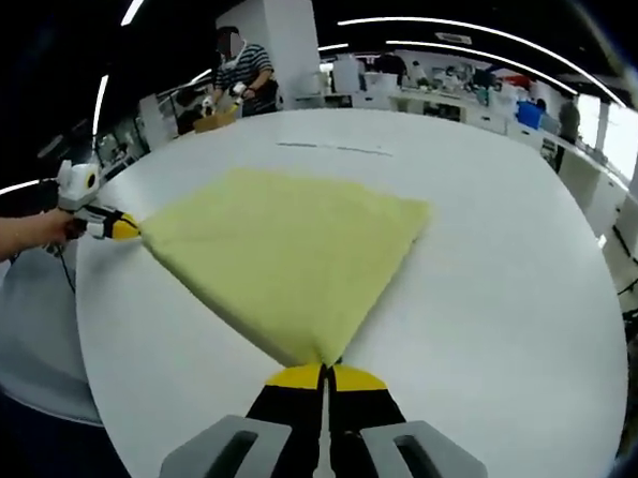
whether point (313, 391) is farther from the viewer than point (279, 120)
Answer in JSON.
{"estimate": false}
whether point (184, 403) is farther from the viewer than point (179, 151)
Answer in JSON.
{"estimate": false}
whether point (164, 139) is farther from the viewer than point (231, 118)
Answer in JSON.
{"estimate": true}
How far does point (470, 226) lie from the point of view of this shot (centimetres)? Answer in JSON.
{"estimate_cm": 22}
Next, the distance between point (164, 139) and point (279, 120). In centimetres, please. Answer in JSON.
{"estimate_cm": 531}
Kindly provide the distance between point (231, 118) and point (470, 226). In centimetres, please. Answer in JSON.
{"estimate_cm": 138}
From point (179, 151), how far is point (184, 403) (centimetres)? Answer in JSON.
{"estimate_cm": 104}
